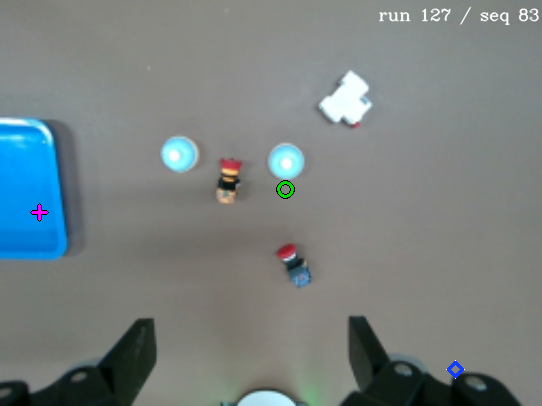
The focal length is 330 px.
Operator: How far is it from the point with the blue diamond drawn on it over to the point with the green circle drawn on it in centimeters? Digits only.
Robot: 52.1
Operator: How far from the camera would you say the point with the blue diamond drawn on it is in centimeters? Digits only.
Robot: 67.9
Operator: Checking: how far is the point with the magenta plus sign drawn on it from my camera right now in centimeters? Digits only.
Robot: 63.3
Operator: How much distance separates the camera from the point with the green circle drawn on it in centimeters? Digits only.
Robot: 61.2
